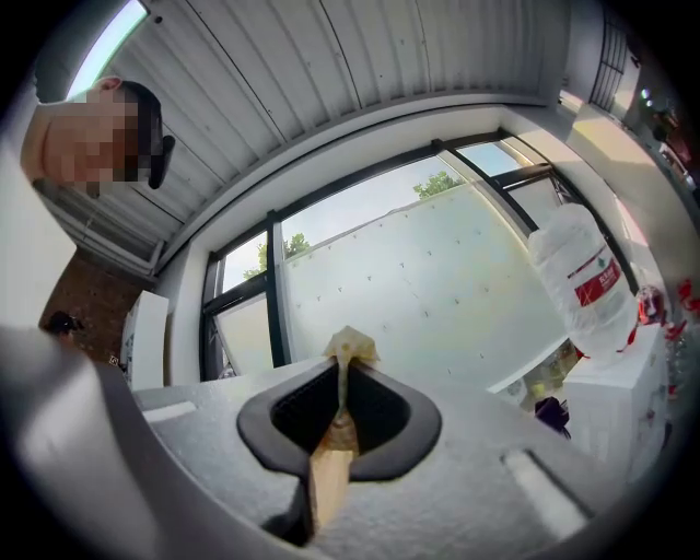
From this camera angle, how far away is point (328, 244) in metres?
1.162

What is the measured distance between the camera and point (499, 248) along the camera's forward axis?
77.1cm

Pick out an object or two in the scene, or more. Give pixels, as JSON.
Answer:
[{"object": "cloth", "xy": [348, 350]}]

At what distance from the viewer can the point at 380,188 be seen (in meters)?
1.219

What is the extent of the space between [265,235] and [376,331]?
1.304 metres

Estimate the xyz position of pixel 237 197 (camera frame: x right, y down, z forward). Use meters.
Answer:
(-0.993, -0.728, 1.263)

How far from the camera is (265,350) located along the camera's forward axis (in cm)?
115.1

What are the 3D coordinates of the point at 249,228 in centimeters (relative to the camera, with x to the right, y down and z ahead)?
(-98.2, -49.9, 150.2)

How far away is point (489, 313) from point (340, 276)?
871mm

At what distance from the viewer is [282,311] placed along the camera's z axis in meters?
1.002

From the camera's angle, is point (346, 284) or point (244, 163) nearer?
point (346, 284)

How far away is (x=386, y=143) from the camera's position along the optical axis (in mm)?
1136

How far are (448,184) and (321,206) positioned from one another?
104.9cm

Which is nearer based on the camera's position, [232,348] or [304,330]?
[304,330]

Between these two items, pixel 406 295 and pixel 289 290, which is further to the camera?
pixel 289 290

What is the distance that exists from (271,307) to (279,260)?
0.373m

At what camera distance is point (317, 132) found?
1048mm

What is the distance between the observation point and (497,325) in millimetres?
652
